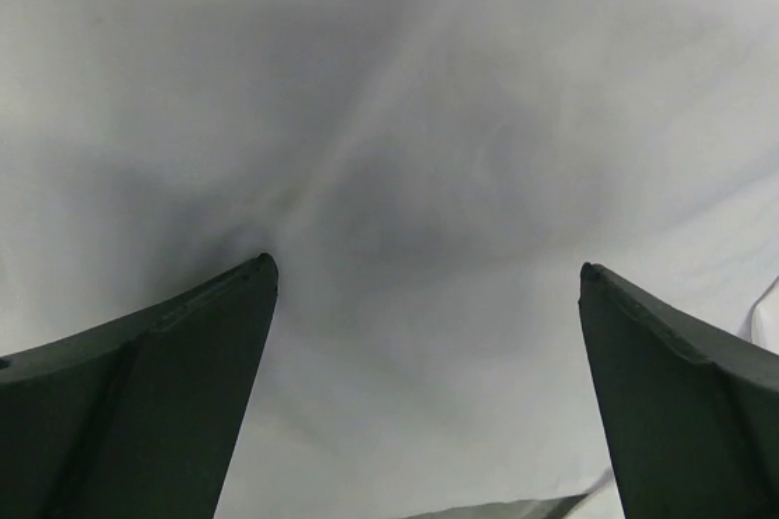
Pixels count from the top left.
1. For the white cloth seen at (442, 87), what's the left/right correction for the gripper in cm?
Right: 0.5 cm.
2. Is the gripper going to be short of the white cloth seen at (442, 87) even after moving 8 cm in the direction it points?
Nope.
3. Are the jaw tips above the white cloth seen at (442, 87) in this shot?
Nope.
